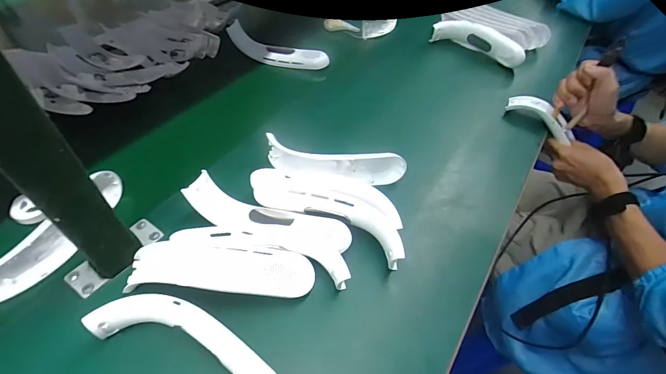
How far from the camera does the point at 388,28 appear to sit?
820mm

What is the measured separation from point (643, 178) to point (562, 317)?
318 mm

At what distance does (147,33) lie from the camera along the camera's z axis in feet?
2.291

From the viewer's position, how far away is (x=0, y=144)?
0.235 m

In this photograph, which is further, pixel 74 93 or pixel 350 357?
pixel 74 93

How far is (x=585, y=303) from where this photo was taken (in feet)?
1.917

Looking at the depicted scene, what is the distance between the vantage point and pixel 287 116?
0.600 m

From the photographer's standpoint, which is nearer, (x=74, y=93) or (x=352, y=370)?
(x=352, y=370)

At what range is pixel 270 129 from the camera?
1.879 ft

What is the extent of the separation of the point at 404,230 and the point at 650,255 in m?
0.357

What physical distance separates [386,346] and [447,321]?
0.073 metres

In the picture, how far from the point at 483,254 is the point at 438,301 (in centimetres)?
9.5

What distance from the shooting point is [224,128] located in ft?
1.800

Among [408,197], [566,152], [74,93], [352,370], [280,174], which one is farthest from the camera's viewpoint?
[566,152]

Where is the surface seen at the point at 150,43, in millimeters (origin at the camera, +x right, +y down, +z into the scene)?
(-359, -282, 682)

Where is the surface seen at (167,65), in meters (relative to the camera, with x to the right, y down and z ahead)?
(-0.308, -0.226, 0.642)

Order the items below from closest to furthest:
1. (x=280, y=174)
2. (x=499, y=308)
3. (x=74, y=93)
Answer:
(x=280, y=174)
(x=74, y=93)
(x=499, y=308)

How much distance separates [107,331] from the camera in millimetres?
326

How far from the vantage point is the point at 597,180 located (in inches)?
22.27

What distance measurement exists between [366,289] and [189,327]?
0.188m

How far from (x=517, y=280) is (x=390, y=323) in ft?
1.495

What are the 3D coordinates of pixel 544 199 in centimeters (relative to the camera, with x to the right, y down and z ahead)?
(44.3, 2.6, 72.2)

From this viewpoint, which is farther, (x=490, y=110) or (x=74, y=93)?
(x=490, y=110)
